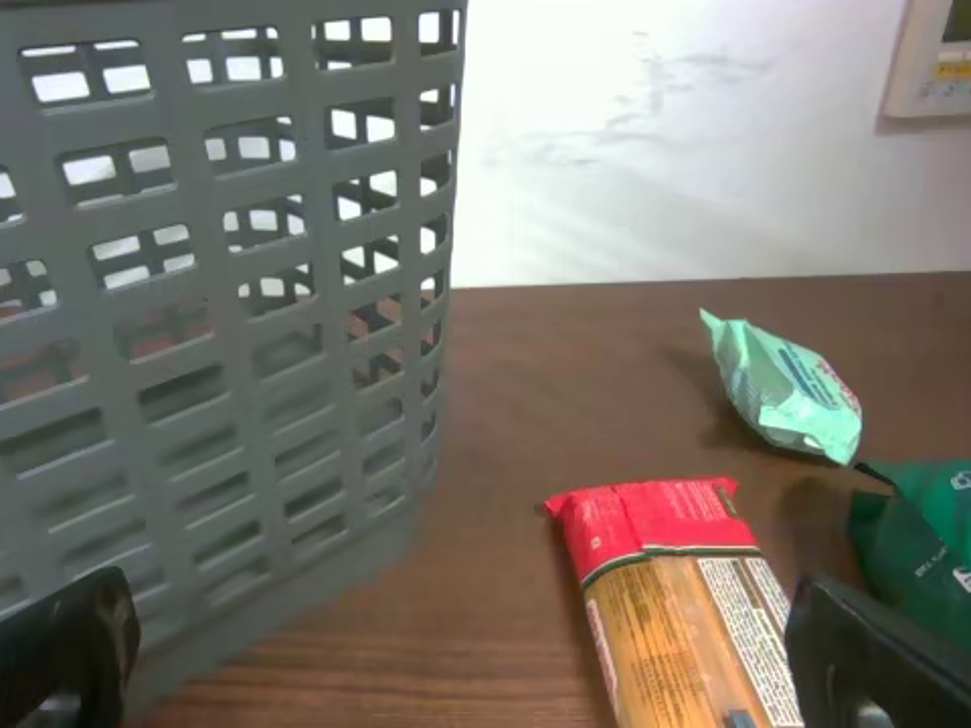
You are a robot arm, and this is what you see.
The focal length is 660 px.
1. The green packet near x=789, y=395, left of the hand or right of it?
For alignment with the green packet near x=789, y=395, the direction of travel is right.
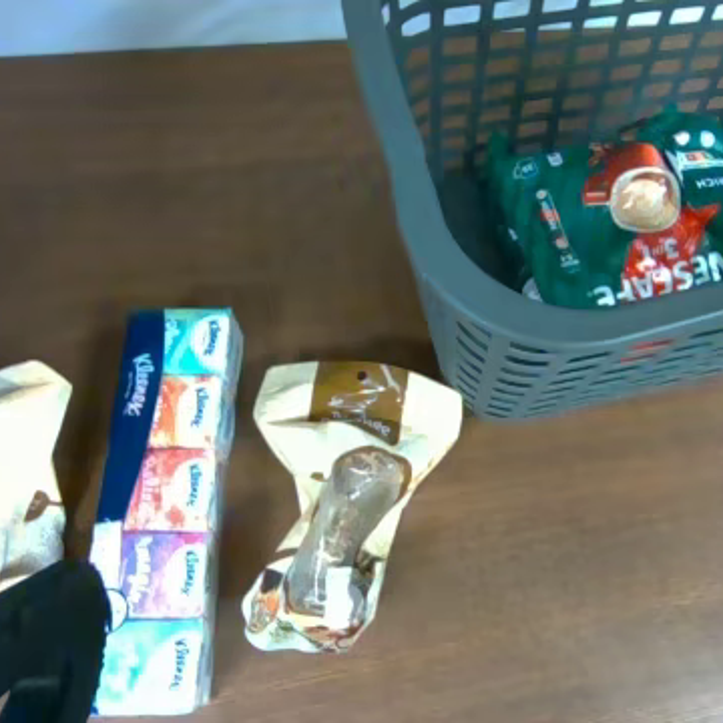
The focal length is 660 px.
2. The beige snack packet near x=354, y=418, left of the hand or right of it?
For alignment with the beige snack packet near x=354, y=418, the direction of travel is left.
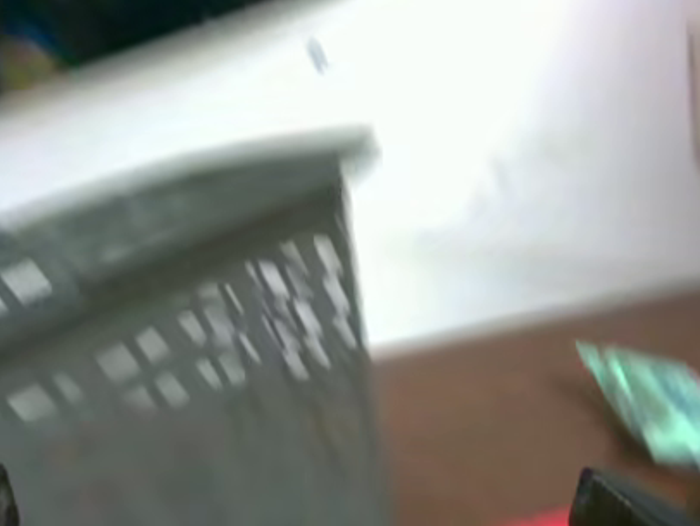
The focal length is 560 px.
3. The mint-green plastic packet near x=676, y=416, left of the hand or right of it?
For alignment with the mint-green plastic packet near x=676, y=416, the direction of travel is right.
